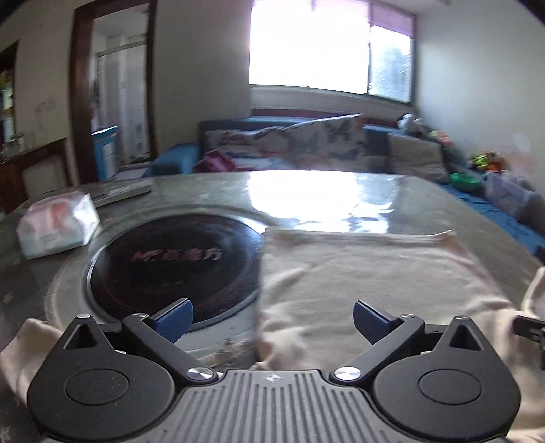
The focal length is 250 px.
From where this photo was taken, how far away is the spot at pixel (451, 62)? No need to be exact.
The depth is 166 cm.
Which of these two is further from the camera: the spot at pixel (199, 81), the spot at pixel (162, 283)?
That's the spot at pixel (199, 81).
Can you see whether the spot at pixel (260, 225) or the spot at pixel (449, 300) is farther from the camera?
The spot at pixel (260, 225) is the farther one.
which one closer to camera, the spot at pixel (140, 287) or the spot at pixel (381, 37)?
The closer one is the spot at pixel (140, 287).
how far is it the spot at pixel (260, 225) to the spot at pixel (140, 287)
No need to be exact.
Around 18 cm.
